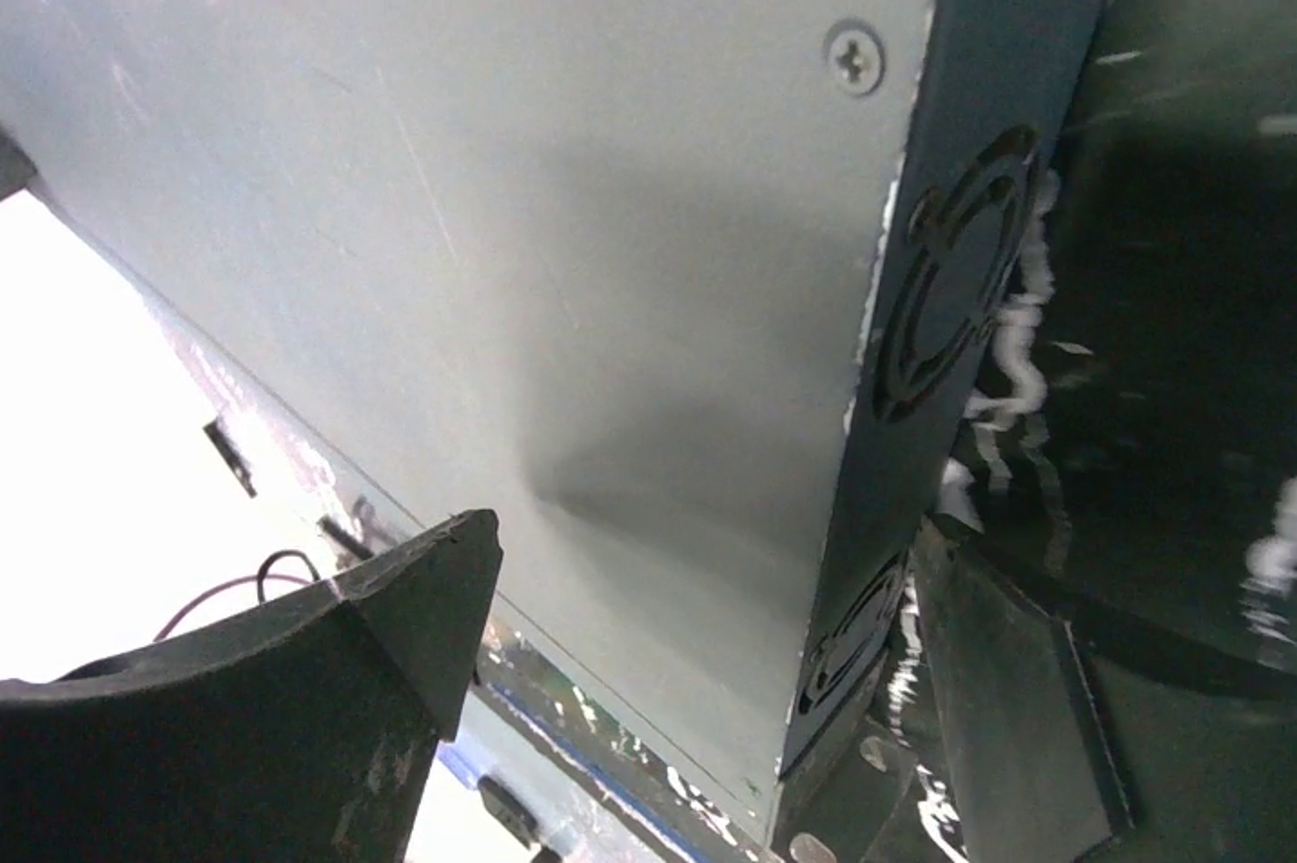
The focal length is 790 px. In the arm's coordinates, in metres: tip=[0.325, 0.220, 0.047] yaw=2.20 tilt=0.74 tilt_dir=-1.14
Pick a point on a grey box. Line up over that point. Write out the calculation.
Grey box: pixel (592, 254)
Spot straight below the gripper: (698, 529)
Error right in the image ≈ -0.007 m
Error up in the image ≈ 0.060 m
Image right, in the arm's axes = (cos(yaw), sin(yaw)) = (cos(2.20), sin(2.20)) = (-0.589, 0.808)
Image up, in the arm's axes = (-sin(yaw), cos(yaw)) = (-0.808, -0.589)
Move = error right * image right + error up * image up = -0.007 * (-0.589, 0.808) + 0.060 * (-0.808, -0.589) = (-0.044, -0.041) m
Goal = tip + move = (0.325, 0.220) + (-0.044, -0.041) = (0.281, 0.179) m
Length of the move = sqrt((-0.044)^2 + (-0.041)^2) = 0.060 m
Lined up before the move (within 0.02 m)? 0.060 >= 0.02, so no
